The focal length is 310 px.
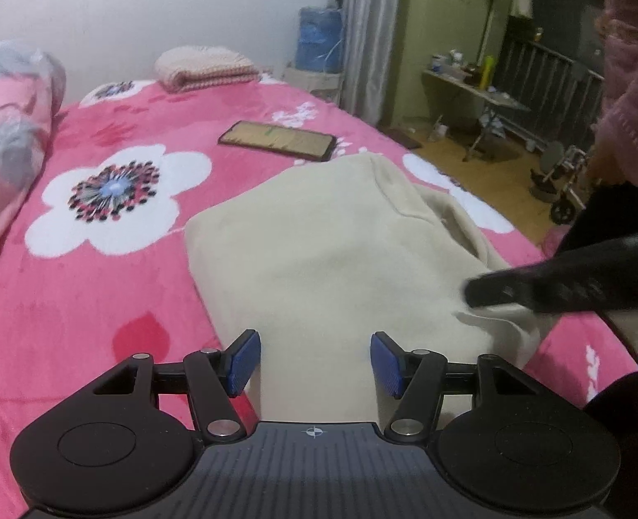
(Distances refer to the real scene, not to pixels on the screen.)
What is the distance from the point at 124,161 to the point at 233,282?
0.324 metres

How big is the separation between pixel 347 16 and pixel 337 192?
1.630 m

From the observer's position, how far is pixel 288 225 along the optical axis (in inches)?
8.27

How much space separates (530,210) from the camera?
4.688 feet

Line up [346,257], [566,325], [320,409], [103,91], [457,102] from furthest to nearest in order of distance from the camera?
[457,102] → [103,91] → [566,325] → [346,257] → [320,409]

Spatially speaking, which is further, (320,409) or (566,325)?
(566,325)

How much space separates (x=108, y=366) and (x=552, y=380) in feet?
1.145

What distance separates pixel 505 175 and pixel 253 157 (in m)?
1.863

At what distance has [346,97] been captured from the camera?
1.606 metres

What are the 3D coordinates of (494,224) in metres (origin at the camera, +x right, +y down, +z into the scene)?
(0.216, -0.044, 0.339)

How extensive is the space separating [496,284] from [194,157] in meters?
0.374

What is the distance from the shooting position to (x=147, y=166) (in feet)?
1.160

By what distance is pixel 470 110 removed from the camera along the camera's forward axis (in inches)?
80.63

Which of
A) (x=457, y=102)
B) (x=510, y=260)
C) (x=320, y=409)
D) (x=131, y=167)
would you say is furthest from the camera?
(x=457, y=102)

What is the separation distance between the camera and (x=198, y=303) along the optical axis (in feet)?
0.742

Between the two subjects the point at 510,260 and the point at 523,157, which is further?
the point at 523,157

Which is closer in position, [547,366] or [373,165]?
[547,366]

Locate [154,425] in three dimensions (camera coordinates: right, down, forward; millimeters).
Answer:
(-37, 37, 56)

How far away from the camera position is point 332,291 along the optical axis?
179mm

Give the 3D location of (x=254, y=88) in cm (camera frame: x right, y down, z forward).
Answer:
(-14.3, -38.7, 62.0)

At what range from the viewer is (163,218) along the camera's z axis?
287 mm

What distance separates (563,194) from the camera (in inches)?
50.80

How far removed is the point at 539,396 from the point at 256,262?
0.166m
